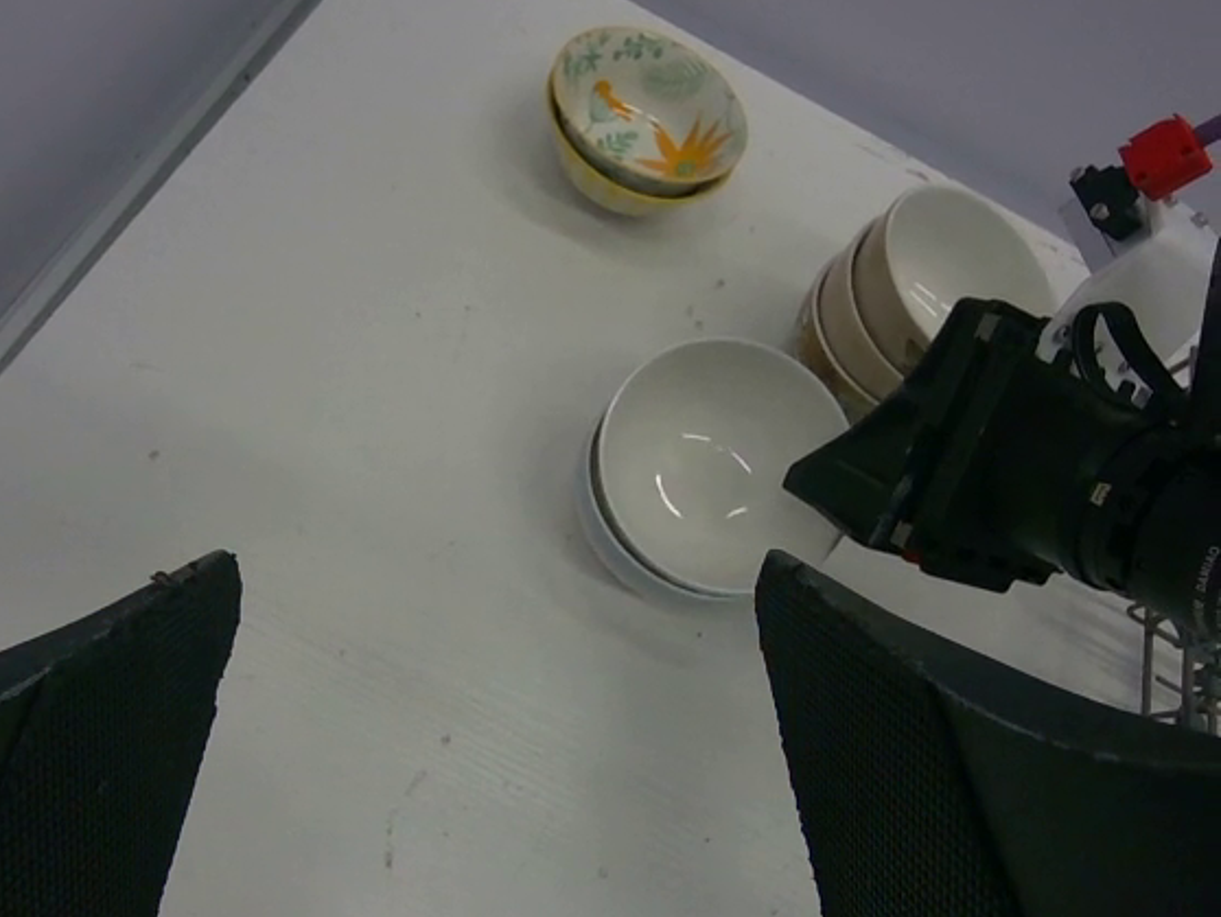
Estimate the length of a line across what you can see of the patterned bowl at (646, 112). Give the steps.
True size: about 11.9 cm
Edge pixels: (576, 40), (714, 178)
Apparent size = sqrt((714 - 576)^2 + (178 - 40)^2) = 195 px
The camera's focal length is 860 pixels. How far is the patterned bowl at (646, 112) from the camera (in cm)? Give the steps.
Distance from the camera = focal length * true size / apparent size = 860 * 11.9 / 195 = 52.5 cm
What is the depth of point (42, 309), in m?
0.42
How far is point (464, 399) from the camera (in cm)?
45.8
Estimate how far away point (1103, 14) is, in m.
0.55
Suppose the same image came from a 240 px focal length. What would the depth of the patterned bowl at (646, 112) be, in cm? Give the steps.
Distance from the camera = focal length * true size / apparent size = 240 * 11.9 / 195 = 14.6 cm
